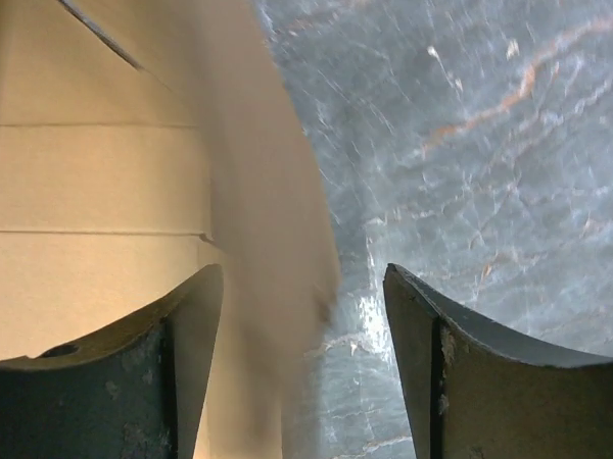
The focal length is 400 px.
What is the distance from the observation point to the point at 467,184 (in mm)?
242

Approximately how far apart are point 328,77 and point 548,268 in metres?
0.179

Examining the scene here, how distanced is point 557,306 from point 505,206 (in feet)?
0.231

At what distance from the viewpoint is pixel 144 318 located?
3.81 inches

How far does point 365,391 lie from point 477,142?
0.169 metres

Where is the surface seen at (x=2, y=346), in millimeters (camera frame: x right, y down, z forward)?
(-192, 74, 251)

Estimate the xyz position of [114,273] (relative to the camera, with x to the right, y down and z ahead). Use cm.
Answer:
(-12.5, 2.9, 25.9)

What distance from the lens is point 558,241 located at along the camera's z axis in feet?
0.797

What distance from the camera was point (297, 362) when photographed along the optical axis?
0.251 metres

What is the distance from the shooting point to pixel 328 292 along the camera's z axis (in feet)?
0.817

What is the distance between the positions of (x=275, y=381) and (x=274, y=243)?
9.2cm

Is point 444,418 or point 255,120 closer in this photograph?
point 444,418

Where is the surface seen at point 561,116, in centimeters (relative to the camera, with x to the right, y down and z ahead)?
(15.5, -6.9, 23.9)

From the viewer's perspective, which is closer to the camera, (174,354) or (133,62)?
(174,354)

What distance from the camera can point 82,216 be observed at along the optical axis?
264mm

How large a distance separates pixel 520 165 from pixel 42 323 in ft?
1.031

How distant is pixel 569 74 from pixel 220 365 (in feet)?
0.947

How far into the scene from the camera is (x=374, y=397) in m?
0.250

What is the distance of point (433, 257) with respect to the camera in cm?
24.5

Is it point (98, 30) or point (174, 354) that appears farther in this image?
point (98, 30)

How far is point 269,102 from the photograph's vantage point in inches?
9.78
